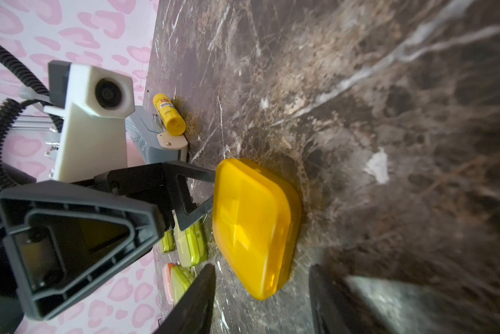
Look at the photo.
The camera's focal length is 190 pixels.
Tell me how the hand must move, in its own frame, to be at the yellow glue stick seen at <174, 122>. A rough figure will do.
12 cm to the left; 3 cm up; 18 cm forward.
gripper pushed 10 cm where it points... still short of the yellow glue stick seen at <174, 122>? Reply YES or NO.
YES
